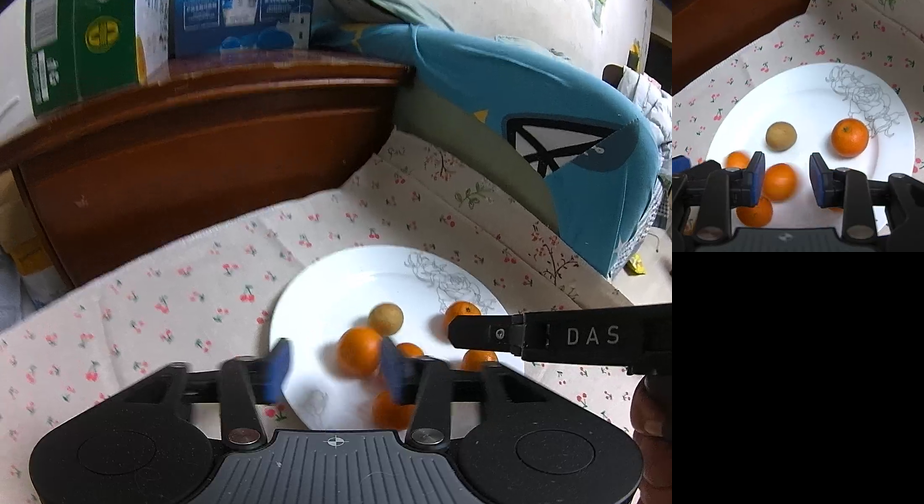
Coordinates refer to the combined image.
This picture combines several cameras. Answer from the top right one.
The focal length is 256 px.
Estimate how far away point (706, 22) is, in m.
0.373
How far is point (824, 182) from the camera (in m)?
0.102
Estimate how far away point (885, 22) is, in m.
0.246
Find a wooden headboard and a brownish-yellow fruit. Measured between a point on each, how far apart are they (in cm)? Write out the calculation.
Wooden headboard: pixel (720, 5), depth ~ 35.6 cm
Brownish-yellow fruit: pixel (780, 136), depth ~ 23.2 cm
Offset in the image plane ~ 19.7 cm
Depth offset = 35.6 - 23.2 = 12.4 cm
Straight-line distance = sqrt(offset in the image plane**2 + depth offset**2) = sqrt(19.7**2 + 12.4**2) = 23.3 cm
